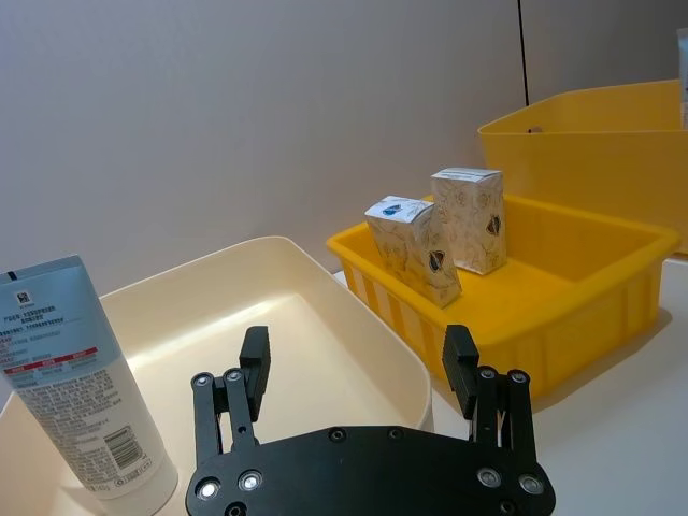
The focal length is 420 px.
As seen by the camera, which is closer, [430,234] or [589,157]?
[430,234]

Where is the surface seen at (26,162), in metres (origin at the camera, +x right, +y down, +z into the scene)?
(-0.284, -0.087, 0.376)

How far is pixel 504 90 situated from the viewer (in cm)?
55.1

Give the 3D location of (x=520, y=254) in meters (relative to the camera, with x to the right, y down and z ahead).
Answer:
(0.179, -0.006, 0.425)

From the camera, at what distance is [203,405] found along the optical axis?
15.0 centimetres

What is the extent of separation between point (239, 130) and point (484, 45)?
0.322 metres

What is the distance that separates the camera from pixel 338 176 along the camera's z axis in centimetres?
49.6

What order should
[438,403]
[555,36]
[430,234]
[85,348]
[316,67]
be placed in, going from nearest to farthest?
[85,348]
[438,403]
[430,234]
[316,67]
[555,36]

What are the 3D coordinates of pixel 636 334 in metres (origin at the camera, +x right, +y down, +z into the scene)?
(0.215, 0.055, 0.307)

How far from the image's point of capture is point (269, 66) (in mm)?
429

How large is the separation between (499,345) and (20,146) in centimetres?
42.3

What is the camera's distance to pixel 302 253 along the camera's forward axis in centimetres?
40.7

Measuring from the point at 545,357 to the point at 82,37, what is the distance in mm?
447

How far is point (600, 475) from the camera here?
22.5 cm

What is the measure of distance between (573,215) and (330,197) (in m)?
0.258

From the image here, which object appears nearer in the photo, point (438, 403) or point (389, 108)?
point (438, 403)

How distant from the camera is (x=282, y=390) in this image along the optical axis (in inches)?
13.78

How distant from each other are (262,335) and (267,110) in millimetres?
328

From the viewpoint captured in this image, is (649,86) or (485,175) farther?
(649,86)

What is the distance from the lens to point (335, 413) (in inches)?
12.40

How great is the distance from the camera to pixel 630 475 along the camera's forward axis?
0.727 feet

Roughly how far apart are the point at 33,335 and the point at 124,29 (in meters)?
0.288

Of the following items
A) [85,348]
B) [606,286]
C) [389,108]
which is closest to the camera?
[85,348]
